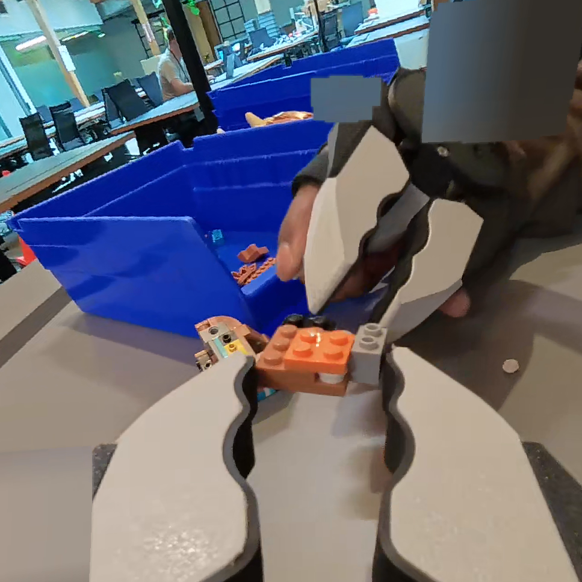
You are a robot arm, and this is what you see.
the depth at pixel (x=171, y=105)?
A) 436 centimetres B) 245 centimetres
Answer:
A
Could you estimate how far pixel (x=287, y=581) is from the camera?
A) 5 centimetres B) 9 centimetres C) 2 centimetres D) 18 centimetres
Answer:
D
the depth at pixel (x=47, y=294)?
A) 42 centimetres B) 62 centimetres C) 91 centimetres D) 135 centimetres
Answer:
B
How far into the scene is pixel (x=236, y=442), counting from the camera?
A) 1 centimetre B) 2 centimetres C) 10 centimetres D) 5 centimetres
Answer:
C
What is the distance between the camera and pixel (x=189, y=352)?
A) 10 centimetres B) 38 centimetres C) 19 centimetres
Answer:
B
Distance from camera: which is greater, pixel (x=176, y=369) or pixel (x=381, y=366)?
A) pixel (x=176, y=369) B) pixel (x=381, y=366)
Answer:
A
